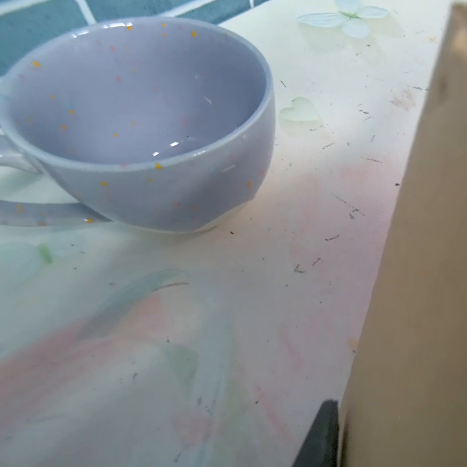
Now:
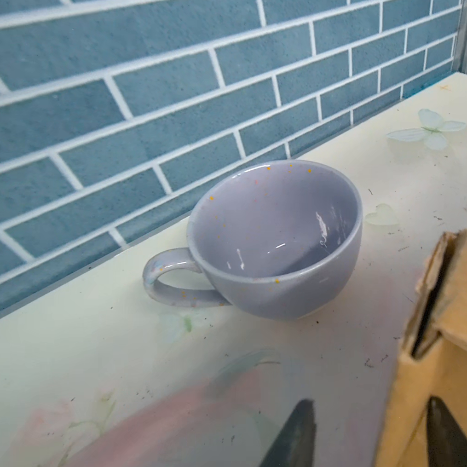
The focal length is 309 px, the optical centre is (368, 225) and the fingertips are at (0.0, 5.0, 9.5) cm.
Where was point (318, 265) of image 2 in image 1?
[218, 144]
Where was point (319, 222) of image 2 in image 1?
[214, 106]
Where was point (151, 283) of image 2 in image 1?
out of view
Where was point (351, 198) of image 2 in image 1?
[256, 69]
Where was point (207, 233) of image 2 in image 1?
[34, 112]
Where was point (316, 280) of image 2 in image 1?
[219, 168]
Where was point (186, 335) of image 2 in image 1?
[45, 268]
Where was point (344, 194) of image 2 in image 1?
[247, 65]
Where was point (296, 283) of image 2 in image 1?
[189, 170]
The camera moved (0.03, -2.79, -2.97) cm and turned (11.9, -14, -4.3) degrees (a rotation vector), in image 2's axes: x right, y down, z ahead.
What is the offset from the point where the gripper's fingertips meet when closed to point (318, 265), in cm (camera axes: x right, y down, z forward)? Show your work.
Same point in image 1: (218, 144)
Lens distortion: small, but non-square pixels can throw off triangulation
Estimated depth ≈ 18.6 cm
Right of the camera ≈ -3.0 cm
Down from the camera ≈ 2.2 cm
From the fingertips = (right, down, depth) - fingertips = (-3.0, 2.2, 18.6) - (0.0, 5.0, 9.5) = (-3.0, -2.8, 9.1) cm
Would the fingertips close on that exact spot? no
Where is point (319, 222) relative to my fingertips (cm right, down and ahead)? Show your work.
Same point in image 1: (214, 106)
Lens distortion: small, but non-square pixels can throw off triangulation
Estimated depth ≈ 27.9 cm
Right of the camera = (x - centre x) * depth / focal length = (319 - 368) * 27.9 / 309 = -4.4 cm
Down from the camera = (y - centre y) * depth / focal length = (222 - 225) * 27.9 / 309 = -0.3 cm
From the fingertips = (right, down, depth) - fingertips = (-4.4, -0.3, 27.9) - (0.0, 5.0, 9.5) = (-4.4, -5.3, 18.4) cm
Would the fingertips close on that exact spot? no
